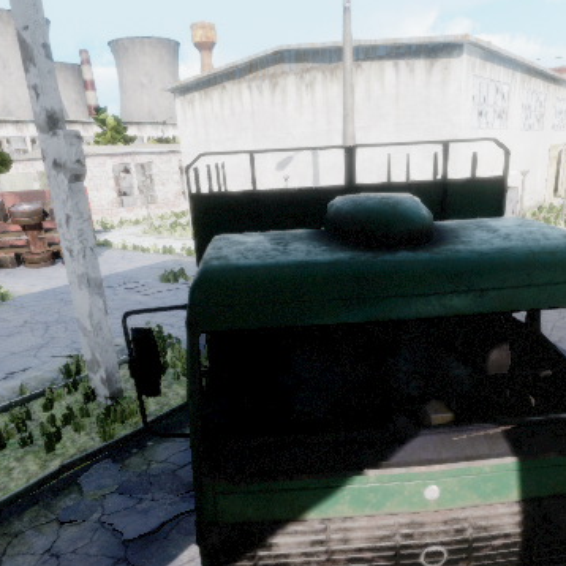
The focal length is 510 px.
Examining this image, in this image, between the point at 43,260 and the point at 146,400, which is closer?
the point at 146,400

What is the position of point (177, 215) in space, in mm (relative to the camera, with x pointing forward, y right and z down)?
(40293, -8051, -5030)

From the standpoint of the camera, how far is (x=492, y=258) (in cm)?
320

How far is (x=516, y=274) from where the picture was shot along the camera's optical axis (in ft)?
10.3

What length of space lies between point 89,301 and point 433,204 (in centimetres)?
638

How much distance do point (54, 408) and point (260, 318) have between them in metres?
8.07

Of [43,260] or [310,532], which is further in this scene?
[43,260]

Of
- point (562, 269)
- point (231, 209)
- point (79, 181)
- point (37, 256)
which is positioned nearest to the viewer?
point (562, 269)

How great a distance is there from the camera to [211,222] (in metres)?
5.34

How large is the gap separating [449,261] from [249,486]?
1.87 metres

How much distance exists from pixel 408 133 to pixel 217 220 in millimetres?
18524

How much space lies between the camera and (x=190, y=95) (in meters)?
29.2

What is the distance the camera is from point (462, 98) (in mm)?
20516

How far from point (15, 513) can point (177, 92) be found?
2683 cm

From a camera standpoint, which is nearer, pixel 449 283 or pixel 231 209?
pixel 449 283

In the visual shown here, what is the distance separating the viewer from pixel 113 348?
9.55 metres

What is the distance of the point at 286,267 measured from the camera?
3207 mm

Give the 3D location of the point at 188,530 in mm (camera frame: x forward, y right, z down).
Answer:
(6059, -1163, 3083)

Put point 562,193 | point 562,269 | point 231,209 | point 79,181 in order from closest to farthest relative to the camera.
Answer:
1. point 562,269
2. point 231,209
3. point 79,181
4. point 562,193

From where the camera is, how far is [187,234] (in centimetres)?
3100

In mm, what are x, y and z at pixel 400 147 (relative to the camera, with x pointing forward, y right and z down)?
(22275, 5116, -5724)

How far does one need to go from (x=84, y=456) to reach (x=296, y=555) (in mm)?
5776

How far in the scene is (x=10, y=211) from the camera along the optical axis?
22885 millimetres
